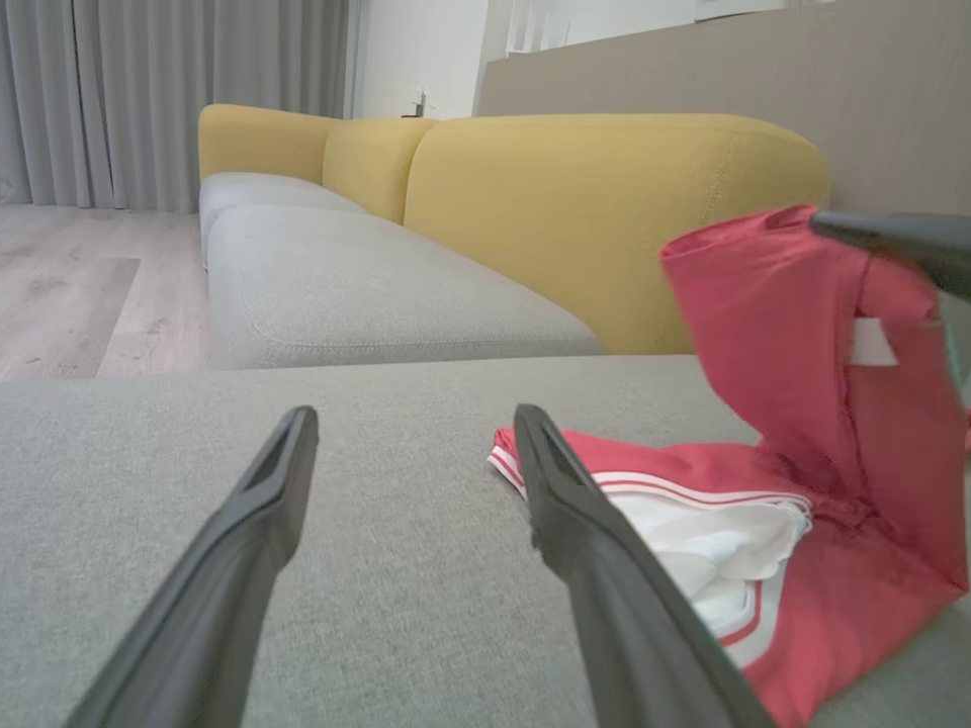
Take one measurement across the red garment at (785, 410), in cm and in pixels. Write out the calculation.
Real size ≈ 23.6 cm
Opposite edges: (664, 249), (937, 612)
Size in the image = √((937 − 664)² + (612 − 249)²) = 454 px
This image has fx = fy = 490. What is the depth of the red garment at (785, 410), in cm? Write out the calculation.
Depth = focal length × real size ÷ size in the image = 490 × 23.6 ÷ 454 = 25.5 cm
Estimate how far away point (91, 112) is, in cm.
279.7
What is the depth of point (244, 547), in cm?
7.1
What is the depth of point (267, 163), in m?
2.481
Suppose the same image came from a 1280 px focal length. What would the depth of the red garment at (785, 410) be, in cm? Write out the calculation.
Depth = focal length × real size ÷ size in the image = 1280 × 23.6 ÷ 454 = 66.5 cm
